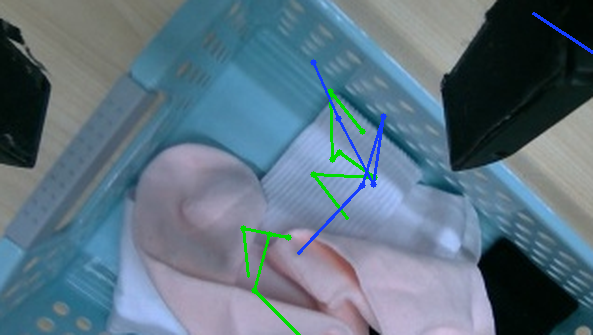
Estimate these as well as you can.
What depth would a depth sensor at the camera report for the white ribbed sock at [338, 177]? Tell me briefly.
Roughly 9.0in from the viewpoint.
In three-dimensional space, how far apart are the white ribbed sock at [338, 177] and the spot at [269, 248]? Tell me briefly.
They're about 2.2in apart.
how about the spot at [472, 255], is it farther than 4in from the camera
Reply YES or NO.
YES.
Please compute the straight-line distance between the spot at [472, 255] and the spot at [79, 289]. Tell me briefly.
The distance is about 9.3in.
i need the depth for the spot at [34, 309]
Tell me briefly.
Maybe 7.9in.
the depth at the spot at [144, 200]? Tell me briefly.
8.1in, roughly.
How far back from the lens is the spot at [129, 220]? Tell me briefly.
The camera is 8.3in from the spot at [129, 220].
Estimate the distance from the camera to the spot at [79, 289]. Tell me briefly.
Depth: 9.2in.
